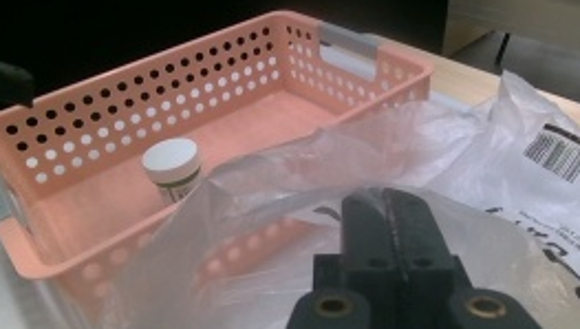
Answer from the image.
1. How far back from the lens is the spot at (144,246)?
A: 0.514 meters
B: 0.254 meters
B
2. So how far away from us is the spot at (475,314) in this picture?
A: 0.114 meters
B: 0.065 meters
B
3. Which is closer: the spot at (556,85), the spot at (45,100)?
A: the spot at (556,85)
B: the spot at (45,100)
B
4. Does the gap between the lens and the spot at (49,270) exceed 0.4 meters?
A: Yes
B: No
B
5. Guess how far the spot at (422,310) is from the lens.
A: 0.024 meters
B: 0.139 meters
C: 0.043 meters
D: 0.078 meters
D
